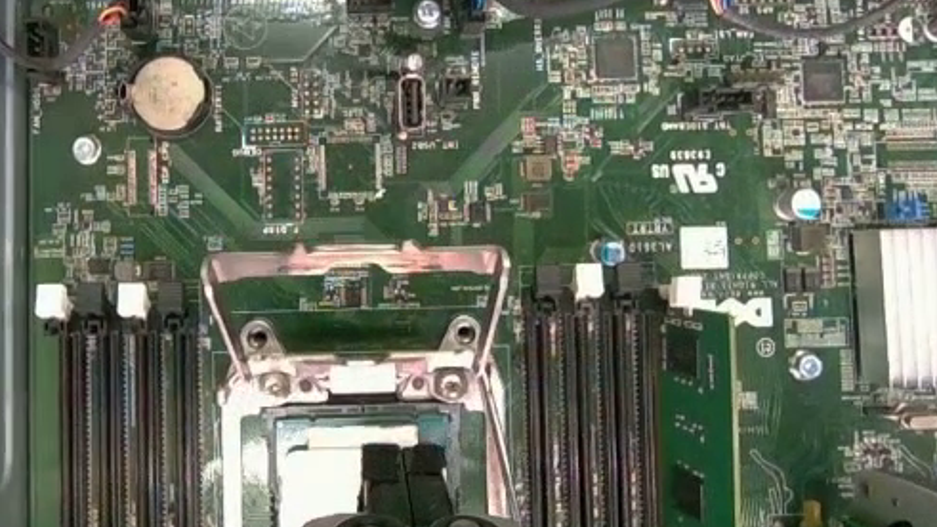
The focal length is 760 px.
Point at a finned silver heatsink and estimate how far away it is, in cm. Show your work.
Pixel: (913, 281)
Edges: (914, 228), (914, 390)
Size in pixels = 390 − 228 = 162 px
Physical size ≈ 4.2 cm
Depth = focal length × physical size ÷ size in pixels = 760 × 4.2 ÷ 162 = 19.7 cm
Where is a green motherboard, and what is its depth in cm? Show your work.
Pixel: (583, 254)
Edges: (36, 297), (901, 299)
Size in pixels = √((901 − 36)² + (299 − 297)²) = 865 px
Physical size ≈ 22.0 cm
Depth = focal length × physical size ÷ size in pixels = 760 × 22.0 ÷ 865 = 19.3 cm
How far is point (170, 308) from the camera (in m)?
0.192
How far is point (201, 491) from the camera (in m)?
0.201
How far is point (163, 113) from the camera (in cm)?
20.2
